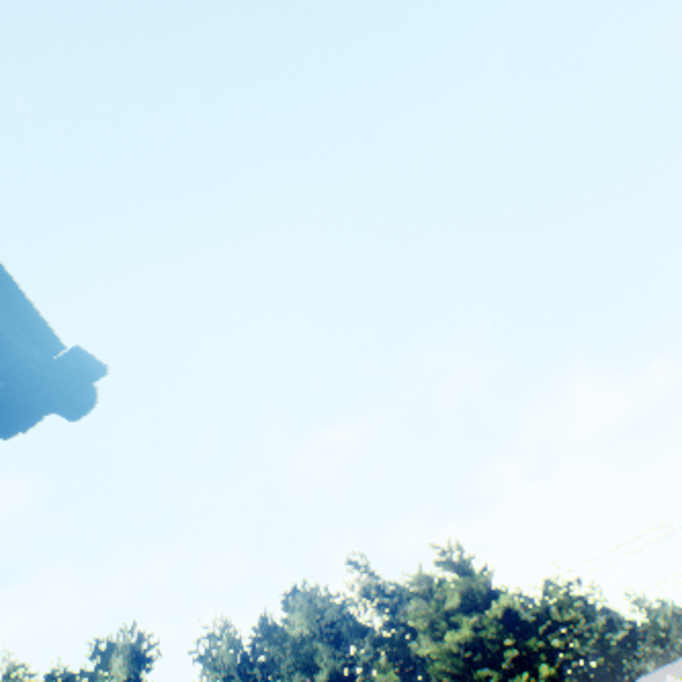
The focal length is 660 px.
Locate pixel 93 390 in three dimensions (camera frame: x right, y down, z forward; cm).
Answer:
(-146, 29, 363)

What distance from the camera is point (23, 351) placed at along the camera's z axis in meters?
3.14

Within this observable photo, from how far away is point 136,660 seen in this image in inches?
1783

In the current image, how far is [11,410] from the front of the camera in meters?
3.33

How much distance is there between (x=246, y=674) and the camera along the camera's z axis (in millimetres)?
67453

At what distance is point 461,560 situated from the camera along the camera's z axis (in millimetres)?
70524

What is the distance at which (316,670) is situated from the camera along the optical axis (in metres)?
64.4

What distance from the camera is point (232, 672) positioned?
69.4 m

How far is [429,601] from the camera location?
68534 millimetres

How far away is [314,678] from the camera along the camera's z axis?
210 feet
